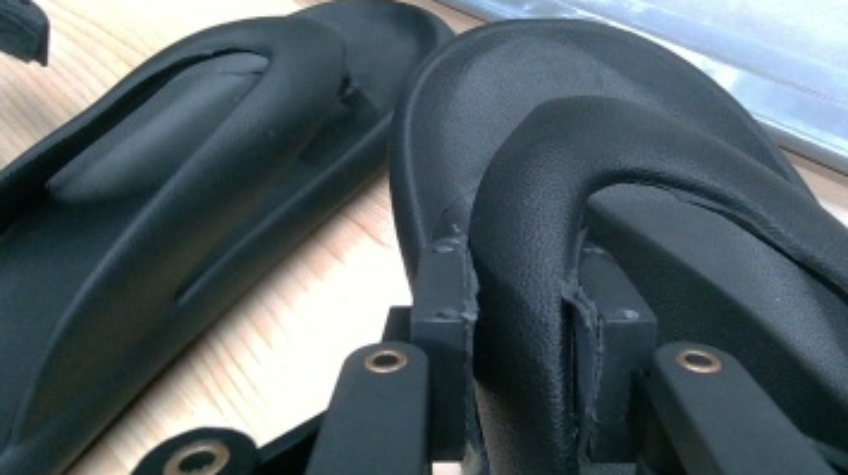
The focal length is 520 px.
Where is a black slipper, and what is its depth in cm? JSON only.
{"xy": [151, 225], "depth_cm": 15.2}
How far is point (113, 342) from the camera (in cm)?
15.7
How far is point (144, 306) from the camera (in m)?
0.160
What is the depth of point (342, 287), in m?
0.193
